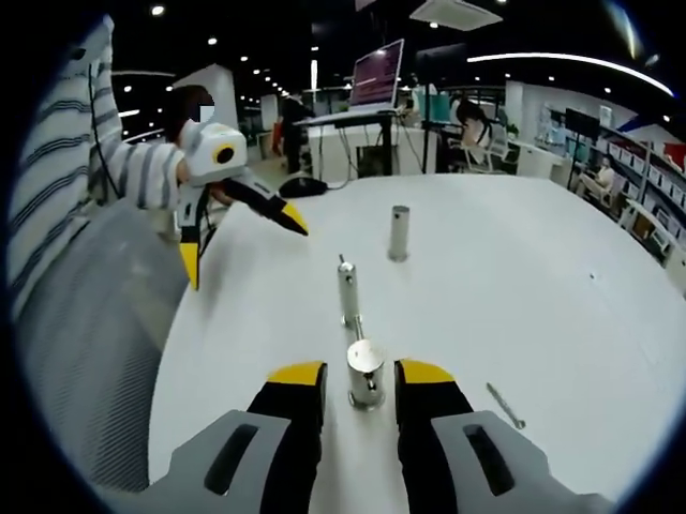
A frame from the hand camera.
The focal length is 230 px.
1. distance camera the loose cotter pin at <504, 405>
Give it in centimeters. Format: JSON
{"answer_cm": 11.9}
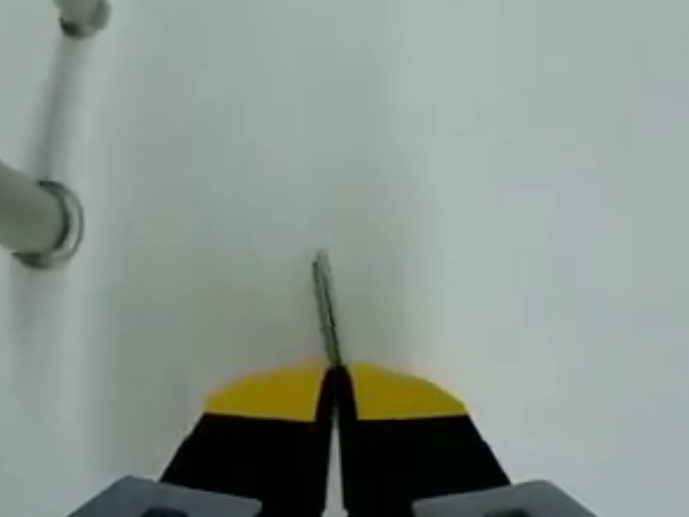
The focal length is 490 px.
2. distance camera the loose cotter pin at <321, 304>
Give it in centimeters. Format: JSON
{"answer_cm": 13.6}
